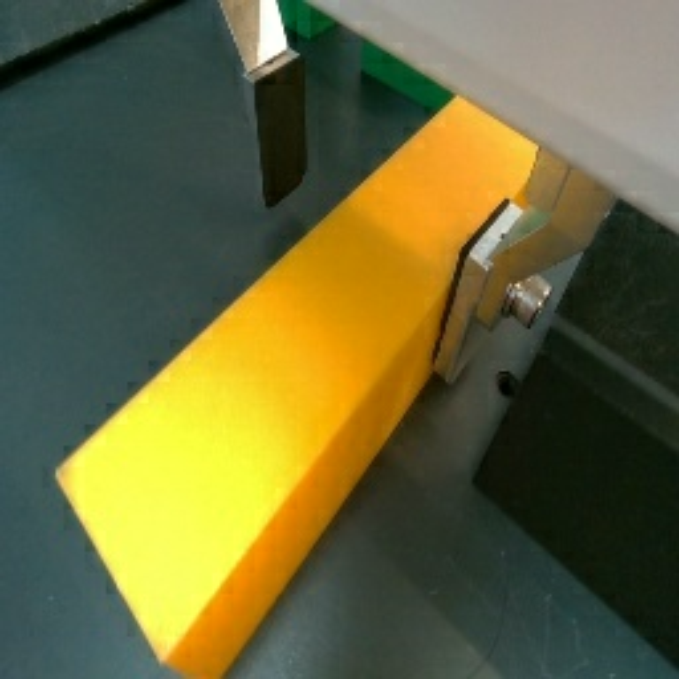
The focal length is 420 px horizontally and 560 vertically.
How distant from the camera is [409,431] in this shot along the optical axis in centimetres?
12.8

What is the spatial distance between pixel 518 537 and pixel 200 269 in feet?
0.417

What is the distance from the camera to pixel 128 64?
234 mm

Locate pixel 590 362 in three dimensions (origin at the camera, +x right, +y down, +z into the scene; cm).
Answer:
(5.1, 0.3, 8.1)

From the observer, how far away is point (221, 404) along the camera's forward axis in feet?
0.289

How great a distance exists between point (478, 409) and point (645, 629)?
2.23 inches

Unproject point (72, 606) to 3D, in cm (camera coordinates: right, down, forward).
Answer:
(-6.4, 4.9, 10.3)

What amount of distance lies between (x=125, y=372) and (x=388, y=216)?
9.2 cm

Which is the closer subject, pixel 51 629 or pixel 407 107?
pixel 51 629

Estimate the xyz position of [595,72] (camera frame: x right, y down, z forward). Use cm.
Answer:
(3.1, -2.4, 4.9)

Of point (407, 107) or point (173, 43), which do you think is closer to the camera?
point (407, 107)

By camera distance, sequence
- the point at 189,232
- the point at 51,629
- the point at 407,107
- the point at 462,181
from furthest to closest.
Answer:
the point at 407,107 > the point at 189,232 > the point at 462,181 > the point at 51,629

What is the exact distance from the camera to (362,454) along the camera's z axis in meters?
0.109

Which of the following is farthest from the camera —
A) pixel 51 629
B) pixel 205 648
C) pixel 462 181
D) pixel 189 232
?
pixel 189 232

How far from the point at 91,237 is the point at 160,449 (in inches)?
4.52

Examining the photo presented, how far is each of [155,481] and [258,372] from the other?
2.7 centimetres

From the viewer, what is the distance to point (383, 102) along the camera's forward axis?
0.724ft

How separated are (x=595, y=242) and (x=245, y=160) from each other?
0.474 ft

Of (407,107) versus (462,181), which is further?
(407,107)

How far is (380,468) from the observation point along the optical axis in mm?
122

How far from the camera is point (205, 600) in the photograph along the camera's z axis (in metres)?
0.070

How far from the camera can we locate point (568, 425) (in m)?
0.086

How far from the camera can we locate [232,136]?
20.2cm
